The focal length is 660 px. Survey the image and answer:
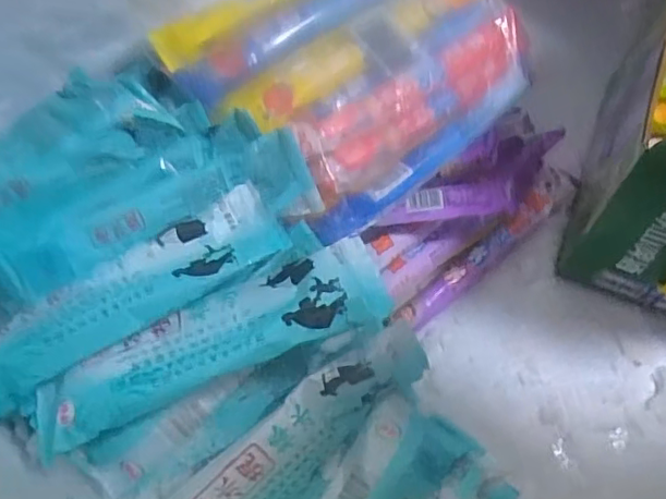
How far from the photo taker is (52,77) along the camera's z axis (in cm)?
47.7

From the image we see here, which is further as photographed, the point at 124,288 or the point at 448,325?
the point at 448,325

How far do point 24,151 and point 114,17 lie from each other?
0.125 m

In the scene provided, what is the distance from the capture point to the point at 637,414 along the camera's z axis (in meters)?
0.566

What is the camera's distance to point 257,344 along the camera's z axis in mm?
361

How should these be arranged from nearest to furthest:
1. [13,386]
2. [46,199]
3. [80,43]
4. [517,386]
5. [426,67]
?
[13,386] → [46,199] → [80,43] → [426,67] → [517,386]

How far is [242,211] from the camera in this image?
414mm

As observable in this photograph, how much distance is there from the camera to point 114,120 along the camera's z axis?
0.441m

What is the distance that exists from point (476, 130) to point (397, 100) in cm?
7.9

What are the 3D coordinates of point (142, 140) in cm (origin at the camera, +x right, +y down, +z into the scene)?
(-12.5, -7.2, 43.6)

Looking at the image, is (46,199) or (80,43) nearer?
(46,199)

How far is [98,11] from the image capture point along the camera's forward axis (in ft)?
1.548

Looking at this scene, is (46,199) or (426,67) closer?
(46,199)

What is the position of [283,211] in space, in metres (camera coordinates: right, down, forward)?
(-0.032, -0.025, 0.443)

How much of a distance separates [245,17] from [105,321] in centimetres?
28.1

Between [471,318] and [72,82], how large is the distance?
38.4 centimetres

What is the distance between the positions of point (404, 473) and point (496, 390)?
0.626 ft

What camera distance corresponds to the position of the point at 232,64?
524 millimetres

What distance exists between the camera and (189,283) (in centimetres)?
37.8

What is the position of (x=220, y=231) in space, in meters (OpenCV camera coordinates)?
(-0.068, -0.011, 0.406)

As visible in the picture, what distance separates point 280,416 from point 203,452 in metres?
0.055

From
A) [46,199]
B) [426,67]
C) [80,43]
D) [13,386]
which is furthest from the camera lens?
[426,67]

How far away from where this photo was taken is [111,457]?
1.301ft
